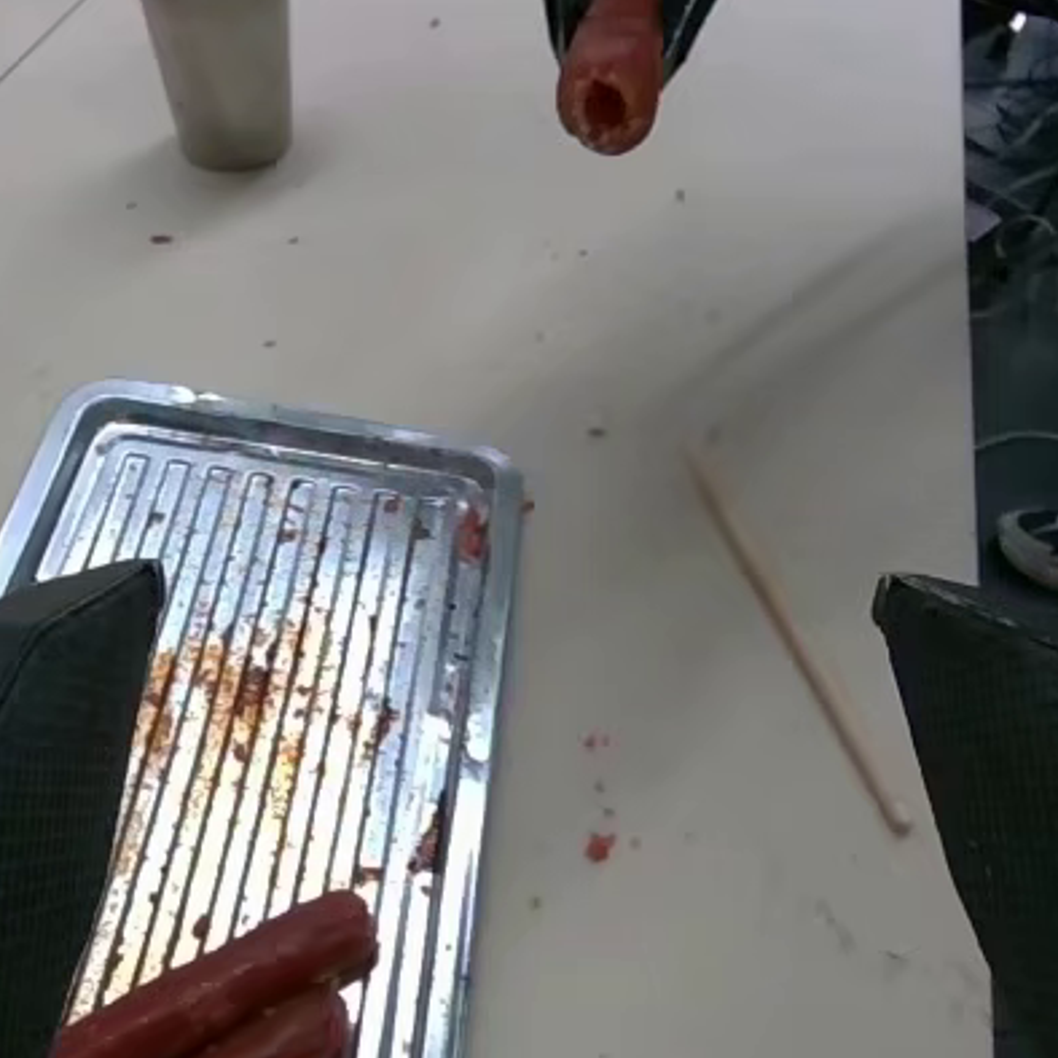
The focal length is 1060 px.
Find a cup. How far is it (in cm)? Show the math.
Pixel: (213, 28)
Edges: (148, 30), (287, 28)
Size in pixels = sqrt((287 - 148)^2 + (30 - 28)^2) = 139 px
True size: about 5.0 cm
Depth = focal length * true size / size in pixels = 1060 * 5.0 / 139 = 38.1 cm
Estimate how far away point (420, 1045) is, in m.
0.227
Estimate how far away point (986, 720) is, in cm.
8.3
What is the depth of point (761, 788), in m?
0.268
